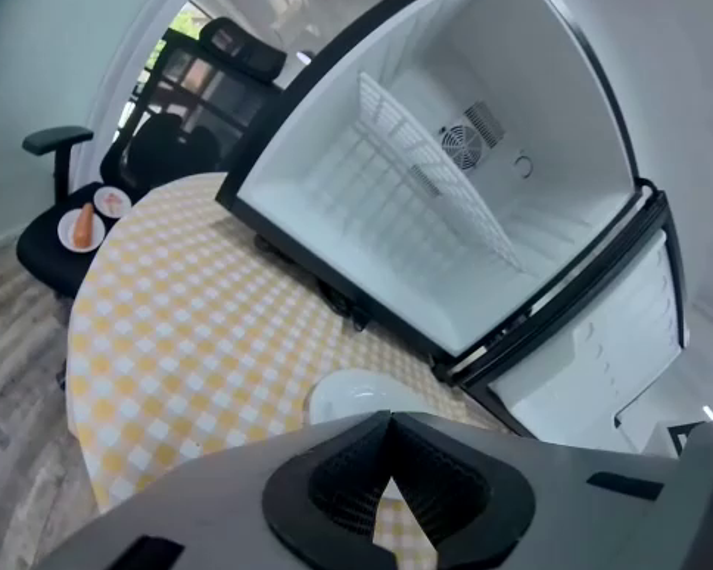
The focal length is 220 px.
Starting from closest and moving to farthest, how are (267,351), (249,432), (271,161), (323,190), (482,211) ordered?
(249,432) < (267,351) < (271,161) < (482,211) < (323,190)

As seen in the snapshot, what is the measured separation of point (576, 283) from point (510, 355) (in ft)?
0.463

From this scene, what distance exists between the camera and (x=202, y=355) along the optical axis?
0.141m

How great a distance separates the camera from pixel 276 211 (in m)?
0.234

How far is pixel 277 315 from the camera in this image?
0.724 ft

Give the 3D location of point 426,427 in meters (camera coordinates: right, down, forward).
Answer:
(0.030, 0.064, 0.084)

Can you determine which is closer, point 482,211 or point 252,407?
point 252,407

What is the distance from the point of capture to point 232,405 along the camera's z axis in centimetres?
12.9

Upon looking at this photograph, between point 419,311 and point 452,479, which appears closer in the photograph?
point 452,479

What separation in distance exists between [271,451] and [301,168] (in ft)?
1.161

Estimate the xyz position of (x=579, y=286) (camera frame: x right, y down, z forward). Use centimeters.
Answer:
(30.1, -0.4, 21.8)

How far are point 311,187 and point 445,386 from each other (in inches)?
16.41

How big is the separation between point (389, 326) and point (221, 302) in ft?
0.664

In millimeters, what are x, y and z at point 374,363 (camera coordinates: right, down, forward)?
(22, 97, 264)

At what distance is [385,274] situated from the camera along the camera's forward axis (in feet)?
1.136

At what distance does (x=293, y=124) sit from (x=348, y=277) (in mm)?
169

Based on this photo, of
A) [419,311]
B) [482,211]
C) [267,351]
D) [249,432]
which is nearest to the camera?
[249,432]

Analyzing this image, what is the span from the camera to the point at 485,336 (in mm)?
305

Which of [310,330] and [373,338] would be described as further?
[373,338]

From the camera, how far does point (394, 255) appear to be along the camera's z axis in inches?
17.98

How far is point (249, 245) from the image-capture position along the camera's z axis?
275mm

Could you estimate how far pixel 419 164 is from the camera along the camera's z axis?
33.9 cm

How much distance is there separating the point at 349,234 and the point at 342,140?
0.172 metres
